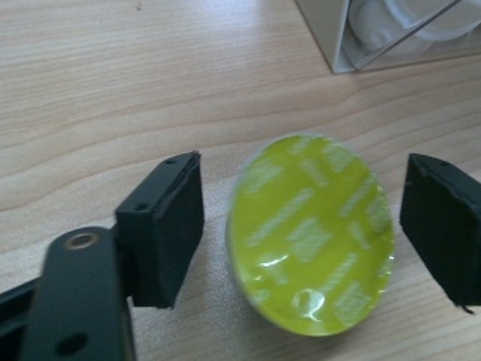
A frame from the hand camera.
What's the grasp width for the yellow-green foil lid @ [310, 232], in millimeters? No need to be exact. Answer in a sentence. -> The true width of the yellow-green foil lid @ [310, 232] is 45 millimetres.
